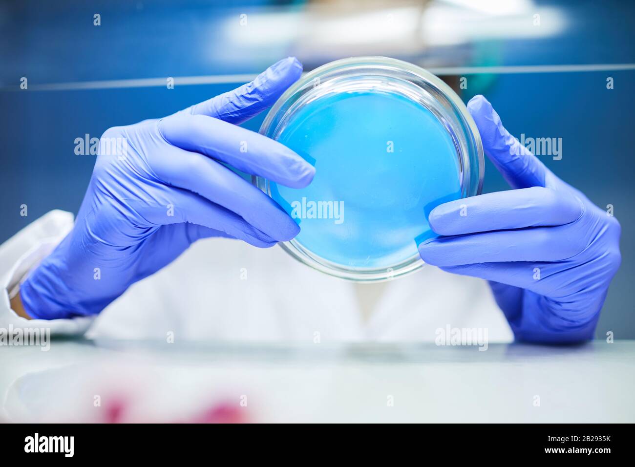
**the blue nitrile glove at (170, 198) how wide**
roughly 9.0 cm

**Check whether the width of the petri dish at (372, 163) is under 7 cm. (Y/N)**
N

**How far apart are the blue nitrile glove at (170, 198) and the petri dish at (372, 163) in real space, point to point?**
Around 10.0 cm.

